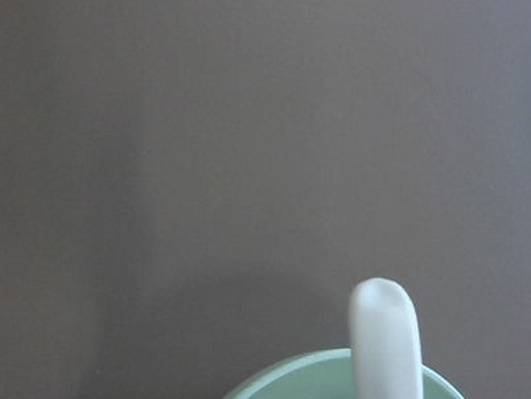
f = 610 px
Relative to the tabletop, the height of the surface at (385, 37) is 0.000 m.
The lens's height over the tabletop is 0.273 m.
